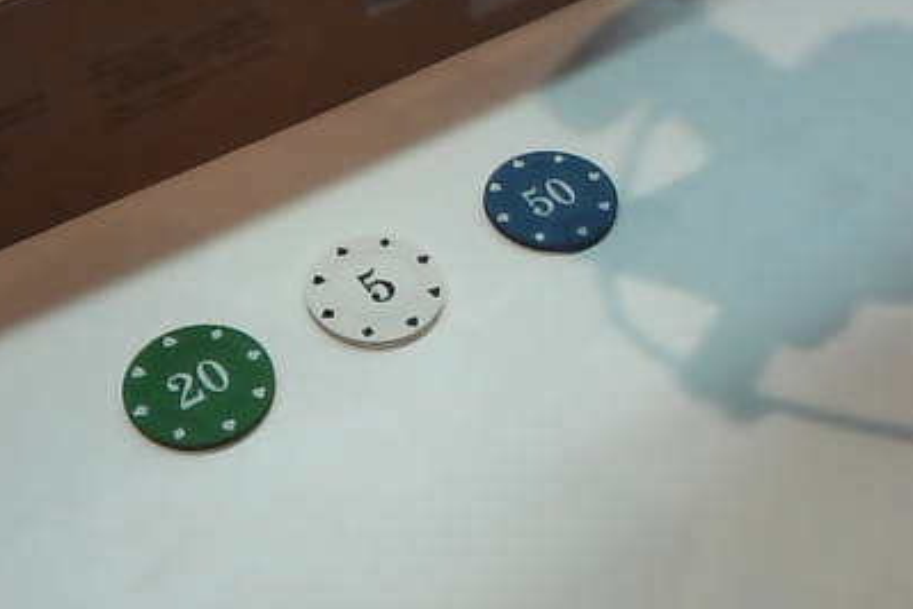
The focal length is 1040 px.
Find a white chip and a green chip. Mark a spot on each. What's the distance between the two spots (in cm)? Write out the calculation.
White chip: at (376, 287), depth ≈ 28.0 cm
Green chip: at (200, 388), depth ≈ 26.1 cm
Offset across the image ≈ 5.2 cm
Depth offset = 28.0 - 26.1 = 1.9 cm
Distance = √(offset across the image² + depth offset²) = √(5.2² + 1.9²) = 5.5 cm
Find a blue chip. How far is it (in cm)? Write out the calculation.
Pixel: (550, 200)
Edges: (483, 201), (616, 201)
Size in pixels = 616 - 483 = 133 px
Physical size ≈ 3.8 cm
Distance from the camera = focal length · physical size / size in pixels = 1040 · 3.8 / 133 = 29.7 cm
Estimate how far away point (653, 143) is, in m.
0.31
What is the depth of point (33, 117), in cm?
26.7
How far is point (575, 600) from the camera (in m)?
0.23
